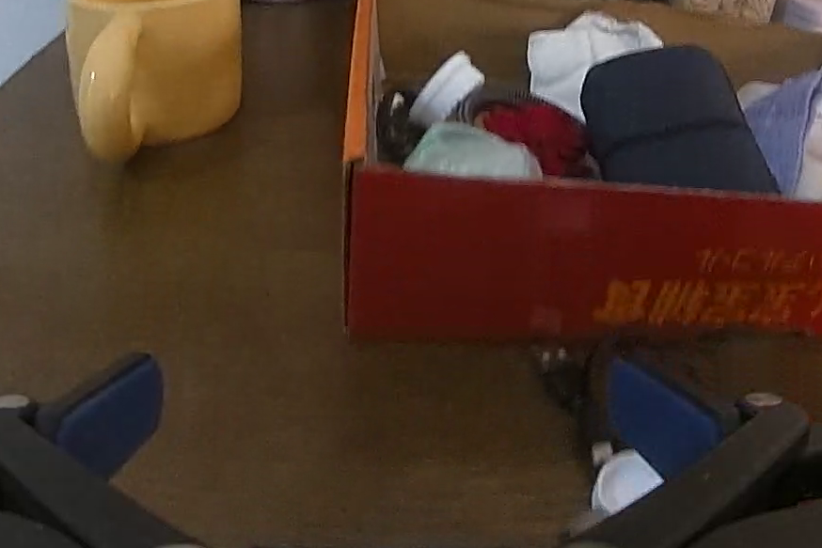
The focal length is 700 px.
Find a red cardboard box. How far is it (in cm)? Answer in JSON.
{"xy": [442, 257], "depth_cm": 22.1}
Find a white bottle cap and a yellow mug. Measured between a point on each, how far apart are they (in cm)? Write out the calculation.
White bottle cap: pixel (458, 74), depth ≈ 32.3 cm
Yellow mug: pixel (155, 27), depth ≈ 31.7 cm
Offset in the image plane ≈ 14.6 cm
Depth offset = 32.3 - 31.7 = 0.6 cm
Distance = √(offset in the image plane² + depth offset²) = √(14.6² + 0.6²) = 14.6 cm
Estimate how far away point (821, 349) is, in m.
0.247
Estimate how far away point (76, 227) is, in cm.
28.9
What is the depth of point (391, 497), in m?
0.190
